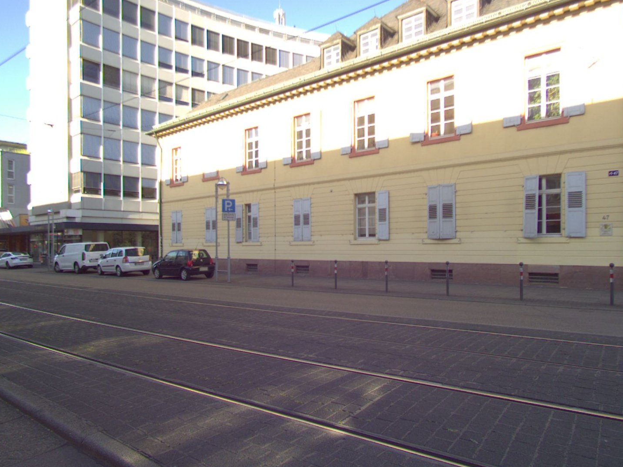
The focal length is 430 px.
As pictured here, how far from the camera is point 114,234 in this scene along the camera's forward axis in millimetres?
45777

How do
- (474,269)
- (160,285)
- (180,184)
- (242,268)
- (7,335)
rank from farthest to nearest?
(180,184) → (242,268) → (160,285) → (474,269) → (7,335)

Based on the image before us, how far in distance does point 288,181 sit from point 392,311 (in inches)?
501

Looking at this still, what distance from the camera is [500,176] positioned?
603 inches

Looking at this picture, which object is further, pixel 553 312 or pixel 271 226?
pixel 271 226

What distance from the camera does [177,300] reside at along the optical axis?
471 inches

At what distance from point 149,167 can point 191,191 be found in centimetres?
1782

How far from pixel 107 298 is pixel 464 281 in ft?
39.9

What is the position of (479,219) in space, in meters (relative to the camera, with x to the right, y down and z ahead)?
(6.08, -0.48, 15.74)

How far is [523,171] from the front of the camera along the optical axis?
1485 cm

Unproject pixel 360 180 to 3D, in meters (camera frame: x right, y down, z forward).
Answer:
(2.12, -2.23, 18.93)

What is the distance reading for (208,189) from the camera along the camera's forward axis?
84.1 feet

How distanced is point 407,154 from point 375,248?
3973mm

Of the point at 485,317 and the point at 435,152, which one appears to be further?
the point at 435,152

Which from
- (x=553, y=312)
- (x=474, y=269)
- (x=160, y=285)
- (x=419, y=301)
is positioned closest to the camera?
(x=553, y=312)

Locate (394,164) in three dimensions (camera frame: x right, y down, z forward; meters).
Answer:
(3.42, -2.75, 17.90)

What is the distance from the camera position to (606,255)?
1335 centimetres

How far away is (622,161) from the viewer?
13180 mm

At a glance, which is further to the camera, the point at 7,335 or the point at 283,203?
the point at 283,203

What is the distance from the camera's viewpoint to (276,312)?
368 inches

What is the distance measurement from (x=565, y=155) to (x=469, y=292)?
5366mm

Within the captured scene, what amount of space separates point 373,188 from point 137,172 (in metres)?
29.6

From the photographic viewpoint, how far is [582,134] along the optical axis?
1379 centimetres
